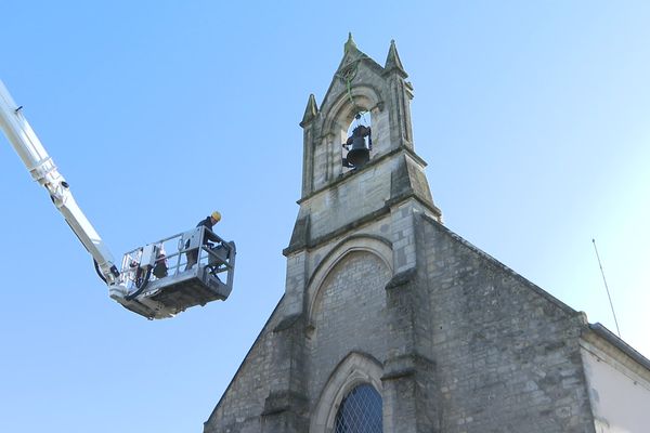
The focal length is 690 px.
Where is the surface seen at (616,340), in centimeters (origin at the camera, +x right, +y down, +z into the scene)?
(531, 226, 1255)

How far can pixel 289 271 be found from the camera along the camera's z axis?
17719mm

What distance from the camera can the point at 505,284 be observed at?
13.4 m

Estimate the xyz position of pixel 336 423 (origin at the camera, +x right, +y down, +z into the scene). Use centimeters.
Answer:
(25, 455, 1515)

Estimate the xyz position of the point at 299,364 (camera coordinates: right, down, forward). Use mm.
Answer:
(-591, 3431, 16016)

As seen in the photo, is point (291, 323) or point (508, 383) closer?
point (508, 383)

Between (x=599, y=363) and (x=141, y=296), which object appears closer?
(x=599, y=363)

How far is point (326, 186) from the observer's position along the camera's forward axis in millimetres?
18266

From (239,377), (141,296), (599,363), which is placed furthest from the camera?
(239,377)

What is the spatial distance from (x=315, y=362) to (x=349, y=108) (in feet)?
24.1

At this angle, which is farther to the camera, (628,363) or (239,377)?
(239,377)

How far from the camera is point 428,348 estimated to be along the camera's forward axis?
13.9m

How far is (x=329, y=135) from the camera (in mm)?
19469

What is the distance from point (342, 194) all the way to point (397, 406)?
6.44 meters

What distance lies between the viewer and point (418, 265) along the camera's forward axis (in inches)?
583

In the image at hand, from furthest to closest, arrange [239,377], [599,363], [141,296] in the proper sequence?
[239,377] > [141,296] > [599,363]

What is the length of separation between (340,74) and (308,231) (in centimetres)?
503

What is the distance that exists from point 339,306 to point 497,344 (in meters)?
4.42

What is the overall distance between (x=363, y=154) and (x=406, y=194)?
2.89m

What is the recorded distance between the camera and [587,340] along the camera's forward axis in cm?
1221

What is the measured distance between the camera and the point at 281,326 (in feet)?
54.6

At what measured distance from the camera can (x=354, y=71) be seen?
64.4ft

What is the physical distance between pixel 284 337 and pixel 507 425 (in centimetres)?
596
